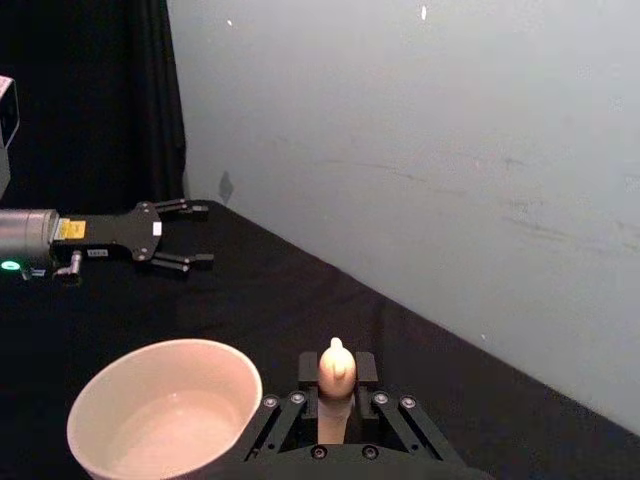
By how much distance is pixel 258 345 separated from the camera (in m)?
0.46

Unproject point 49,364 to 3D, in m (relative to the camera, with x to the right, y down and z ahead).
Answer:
(-0.285, 0.132, 0.414)

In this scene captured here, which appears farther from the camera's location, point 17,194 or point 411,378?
point 17,194

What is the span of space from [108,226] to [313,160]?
331 mm

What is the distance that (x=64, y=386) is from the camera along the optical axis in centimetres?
38.7

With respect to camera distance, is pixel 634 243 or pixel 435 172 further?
pixel 435 172

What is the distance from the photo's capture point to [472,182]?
433 millimetres

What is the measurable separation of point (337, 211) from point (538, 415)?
1.214 ft

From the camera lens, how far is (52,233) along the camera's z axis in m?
0.37

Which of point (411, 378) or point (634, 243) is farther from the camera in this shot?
point (411, 378)

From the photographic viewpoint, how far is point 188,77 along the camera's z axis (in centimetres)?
89.4

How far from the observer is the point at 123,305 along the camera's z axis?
52.3cm

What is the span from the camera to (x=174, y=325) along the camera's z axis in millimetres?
488

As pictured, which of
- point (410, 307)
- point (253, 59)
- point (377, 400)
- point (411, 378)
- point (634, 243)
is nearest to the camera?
point (377, 400)

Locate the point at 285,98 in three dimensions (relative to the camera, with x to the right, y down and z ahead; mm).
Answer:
(-53, -233, 646)

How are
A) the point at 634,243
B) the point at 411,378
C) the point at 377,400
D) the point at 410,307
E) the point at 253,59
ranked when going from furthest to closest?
the point at 253,59 > the point at 410,307 > the point at 411,378 > the point at 634,243 > the point at 377,400

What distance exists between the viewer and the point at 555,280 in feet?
1.27

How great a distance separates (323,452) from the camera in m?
0.10

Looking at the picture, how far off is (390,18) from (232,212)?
1.727ft

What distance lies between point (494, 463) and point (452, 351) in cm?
13.4

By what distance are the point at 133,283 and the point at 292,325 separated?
0.25 m

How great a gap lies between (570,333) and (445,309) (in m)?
0.14

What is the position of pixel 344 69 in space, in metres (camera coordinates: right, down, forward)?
(0.036, -0.233, 0.534)
